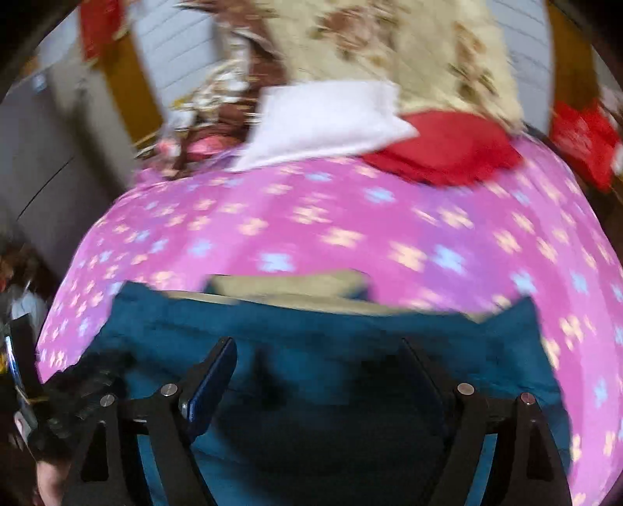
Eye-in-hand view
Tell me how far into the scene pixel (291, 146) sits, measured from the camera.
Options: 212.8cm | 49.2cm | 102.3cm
49.2cm
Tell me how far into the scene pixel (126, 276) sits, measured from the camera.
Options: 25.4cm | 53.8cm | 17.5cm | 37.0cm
37.0cm
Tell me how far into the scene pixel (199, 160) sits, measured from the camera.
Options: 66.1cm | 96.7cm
66.1cm
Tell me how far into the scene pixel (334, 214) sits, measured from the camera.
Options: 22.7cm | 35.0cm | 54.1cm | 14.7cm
35.0cm
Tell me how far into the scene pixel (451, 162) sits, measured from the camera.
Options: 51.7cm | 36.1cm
36.1cm
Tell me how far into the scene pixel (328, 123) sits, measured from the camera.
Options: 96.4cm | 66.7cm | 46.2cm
46.2cm
